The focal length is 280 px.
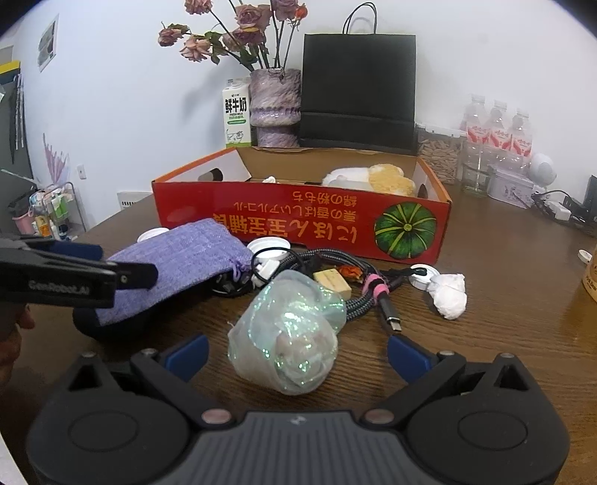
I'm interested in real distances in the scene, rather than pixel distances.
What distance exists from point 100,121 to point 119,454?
1469 mm

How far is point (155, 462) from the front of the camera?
3.7 cm

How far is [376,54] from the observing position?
430 millimetres

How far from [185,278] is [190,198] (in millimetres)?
125

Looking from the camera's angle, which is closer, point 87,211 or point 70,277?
point 70,277

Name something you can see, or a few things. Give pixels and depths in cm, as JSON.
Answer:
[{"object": "pouch", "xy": [179, 261], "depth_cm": 21.6}, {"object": "iridescent plastic-wrapped ball", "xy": [287, 332], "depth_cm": 12.8}, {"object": "wooden block", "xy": [332, 279], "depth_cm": 22.3}, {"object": "box", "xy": [298, 220], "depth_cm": 26.5}]

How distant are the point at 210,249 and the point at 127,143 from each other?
1.09 m

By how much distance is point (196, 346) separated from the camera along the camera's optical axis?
11.4 cm

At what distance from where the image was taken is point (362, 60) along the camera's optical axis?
1.476ft

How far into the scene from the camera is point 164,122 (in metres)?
0.82

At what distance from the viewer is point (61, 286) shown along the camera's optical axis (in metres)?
0.10

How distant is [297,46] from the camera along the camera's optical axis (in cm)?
55.2

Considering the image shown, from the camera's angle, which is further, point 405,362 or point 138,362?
point 405,362

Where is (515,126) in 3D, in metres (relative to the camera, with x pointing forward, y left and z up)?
(0.441, -0.512, 0.340)

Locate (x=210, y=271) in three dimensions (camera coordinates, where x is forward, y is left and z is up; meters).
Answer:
(0.206, 0.069, -0.002)

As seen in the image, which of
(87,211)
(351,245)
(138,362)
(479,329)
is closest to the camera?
(138,362)

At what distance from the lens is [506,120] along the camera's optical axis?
44.8cm

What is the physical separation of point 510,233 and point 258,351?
1.347 feet
